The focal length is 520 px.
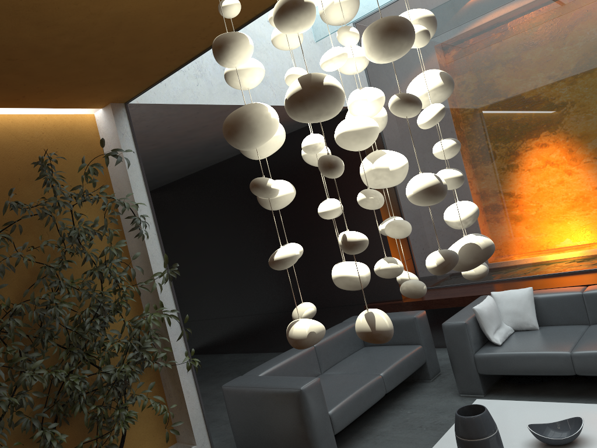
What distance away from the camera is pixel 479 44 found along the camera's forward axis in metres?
5.61

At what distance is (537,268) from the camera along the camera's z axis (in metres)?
5.60

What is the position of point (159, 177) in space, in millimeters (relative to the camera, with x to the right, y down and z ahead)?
(-2110, -712, 7846)

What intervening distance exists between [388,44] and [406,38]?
0.05m

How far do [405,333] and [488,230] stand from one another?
1.70 metres

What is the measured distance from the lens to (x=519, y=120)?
548 cm

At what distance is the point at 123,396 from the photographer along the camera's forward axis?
12.2 feet

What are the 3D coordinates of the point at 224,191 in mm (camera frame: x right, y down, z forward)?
(-1139, -496, 7919)

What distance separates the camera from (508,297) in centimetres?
466

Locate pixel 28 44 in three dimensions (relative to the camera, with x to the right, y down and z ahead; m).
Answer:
(-1.35, -0.90, 2.58)

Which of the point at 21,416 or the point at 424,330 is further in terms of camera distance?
the point at 424,330

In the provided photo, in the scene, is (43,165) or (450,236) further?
(450,236)

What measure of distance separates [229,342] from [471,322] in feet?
16.1

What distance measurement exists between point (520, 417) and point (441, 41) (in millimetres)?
4125

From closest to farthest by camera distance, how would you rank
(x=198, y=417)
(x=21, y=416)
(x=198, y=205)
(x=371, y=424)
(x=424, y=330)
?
(x=21, y=416)
(x=198, y=417)
(x=371, y=424)
(x=424, y=330)
(x=198, y=205)

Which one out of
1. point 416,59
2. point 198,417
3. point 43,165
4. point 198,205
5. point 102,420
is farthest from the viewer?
point 198,205

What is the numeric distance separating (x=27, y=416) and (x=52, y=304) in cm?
71

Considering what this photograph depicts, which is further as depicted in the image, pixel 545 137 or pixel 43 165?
pixel 545 137

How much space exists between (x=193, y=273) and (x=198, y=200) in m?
1.29

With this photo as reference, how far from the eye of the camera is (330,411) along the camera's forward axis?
388 centimetres

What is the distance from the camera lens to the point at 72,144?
379cm

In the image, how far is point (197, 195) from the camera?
27.4 ft

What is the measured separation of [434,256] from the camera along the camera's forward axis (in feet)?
4.13
